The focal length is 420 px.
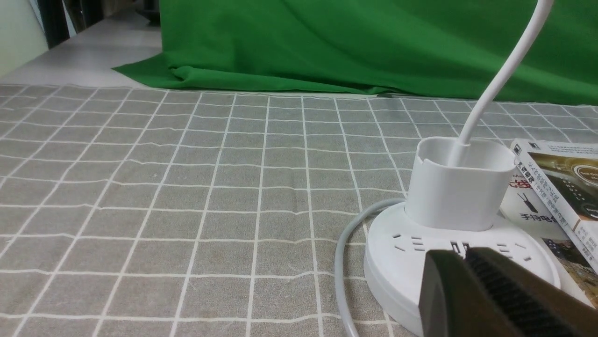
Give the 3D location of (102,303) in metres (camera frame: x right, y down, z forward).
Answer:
(-0.134, 0.088, 0.286)

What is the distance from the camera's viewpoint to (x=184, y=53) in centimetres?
63.3

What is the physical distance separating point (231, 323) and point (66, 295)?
117mm

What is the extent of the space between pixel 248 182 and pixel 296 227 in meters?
0.082

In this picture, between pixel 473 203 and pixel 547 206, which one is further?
pixel 547 206

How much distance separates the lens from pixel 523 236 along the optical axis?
0.322 metres

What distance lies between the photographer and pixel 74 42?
769mm

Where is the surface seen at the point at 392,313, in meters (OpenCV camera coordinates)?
(0.061, 0.094, 0.285)

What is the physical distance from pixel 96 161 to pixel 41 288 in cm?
17.2

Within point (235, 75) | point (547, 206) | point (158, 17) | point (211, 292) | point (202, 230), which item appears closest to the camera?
point (211, 292)

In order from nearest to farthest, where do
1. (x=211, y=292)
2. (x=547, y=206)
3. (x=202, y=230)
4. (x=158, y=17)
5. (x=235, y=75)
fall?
(x=211, y=292) < (x=202, y=230) < (x=547, y=206) < (x=235, y=75) < (x=158, y=17)

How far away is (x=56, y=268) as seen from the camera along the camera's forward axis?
1.018 feet

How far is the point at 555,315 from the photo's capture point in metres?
0.087

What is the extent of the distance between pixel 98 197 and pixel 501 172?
13.21 inches

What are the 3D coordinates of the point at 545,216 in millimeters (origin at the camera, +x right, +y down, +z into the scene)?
(219, 39, 380)

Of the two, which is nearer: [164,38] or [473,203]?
[473,203]

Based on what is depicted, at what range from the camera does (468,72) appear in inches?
23.74

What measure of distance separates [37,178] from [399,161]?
365mm

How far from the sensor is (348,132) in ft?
1.695

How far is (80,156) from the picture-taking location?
444 millimetres

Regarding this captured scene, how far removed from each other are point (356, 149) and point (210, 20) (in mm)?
304

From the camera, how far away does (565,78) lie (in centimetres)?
60.7

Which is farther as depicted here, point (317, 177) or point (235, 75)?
point (235, 75)
